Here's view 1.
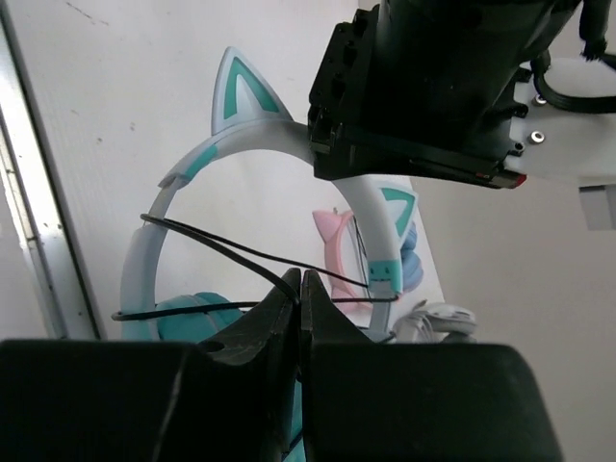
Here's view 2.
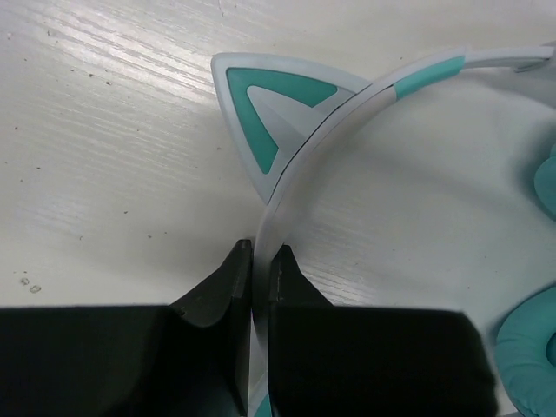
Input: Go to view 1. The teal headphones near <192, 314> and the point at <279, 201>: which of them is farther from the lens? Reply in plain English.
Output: Farther: the point at <279, 201>
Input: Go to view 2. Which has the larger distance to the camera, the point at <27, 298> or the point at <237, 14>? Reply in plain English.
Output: The point at <27, 298> is further.
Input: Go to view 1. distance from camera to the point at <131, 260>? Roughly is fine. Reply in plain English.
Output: Close to 17 cm.
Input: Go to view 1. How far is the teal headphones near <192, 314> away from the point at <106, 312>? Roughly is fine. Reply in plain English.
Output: My estimate is 23 cm.
